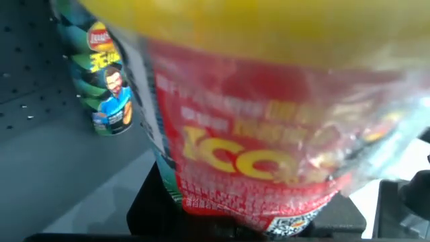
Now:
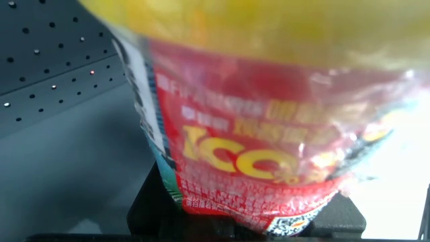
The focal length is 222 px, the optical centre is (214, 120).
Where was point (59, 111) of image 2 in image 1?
out of view
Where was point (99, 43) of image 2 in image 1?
[27, 76]
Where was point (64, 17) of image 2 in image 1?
out of view
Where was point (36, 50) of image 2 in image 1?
out of view
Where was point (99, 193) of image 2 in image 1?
[20, 229]
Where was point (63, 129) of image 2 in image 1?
out of view
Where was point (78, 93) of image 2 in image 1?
[9, 126]
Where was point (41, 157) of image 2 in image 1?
out of view
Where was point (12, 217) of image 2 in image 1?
out of view
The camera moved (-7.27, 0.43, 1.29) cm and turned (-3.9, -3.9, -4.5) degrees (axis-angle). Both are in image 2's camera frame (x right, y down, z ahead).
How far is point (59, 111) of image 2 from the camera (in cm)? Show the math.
In image 1: out of view, so can't triangulate
Depth: about 30.4 cm
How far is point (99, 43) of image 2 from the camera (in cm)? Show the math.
In image 1: (27, 76)
Lens distortion: small
Without the rotation = (27, 76) rotated by (3.9, 3.9, 4.5) degrees = (53, 49)
Parallax in x = 53 - 99 = -46 px
Pixels from centre = 53 - 214 = -161 px
Depth = (focal length * move right - pixels from centre * move ahead) / parallax = (222 * (-7.27) - (-161) * 1.29) / (-46) = (-1613.94 - (-207.69)) / (-46) = -1406.25 / (-46) = 30.6 cm
